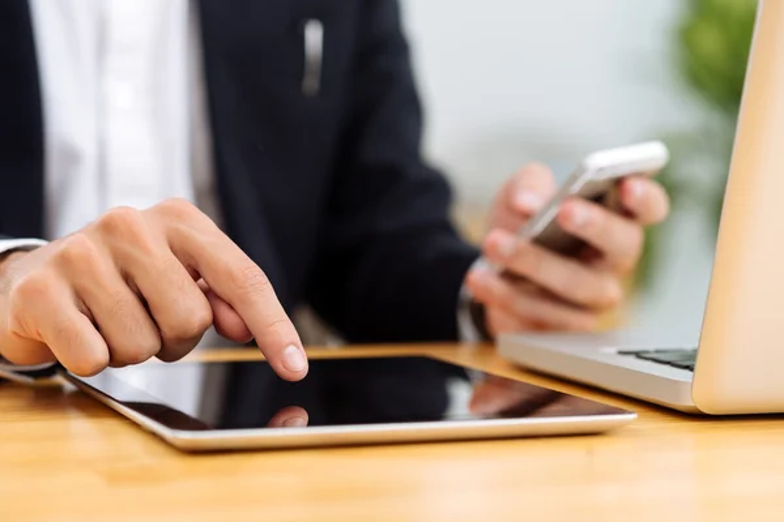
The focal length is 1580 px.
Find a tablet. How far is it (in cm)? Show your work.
Position in the image: (340, 403)
Edge pixels: (65, 376), (634, 415)
Apparent span = √((634 − 65)² + (415 − 376)²) = 570 px
Actual span ≈ 26.3 cm
Depth = focal length × actual span ÷ apparent span = 1580 × 26.3 ÷ 570 = 72.9 cm
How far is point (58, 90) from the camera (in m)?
1.263
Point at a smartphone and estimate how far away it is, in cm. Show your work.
Position in the image: (593, 189)
Edge pixels: (528, 239), (659, 141)
Apparent span = √((659 − 528)² + (239 − 141)²) = 164 px
Actual span ≈ 10.1 cm
Depth = focal length × actual span ÷ apparent span = 1580 × 10.1 ÷ 164 = 97.3 cm
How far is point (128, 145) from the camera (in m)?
1.292
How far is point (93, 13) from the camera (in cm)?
129.3
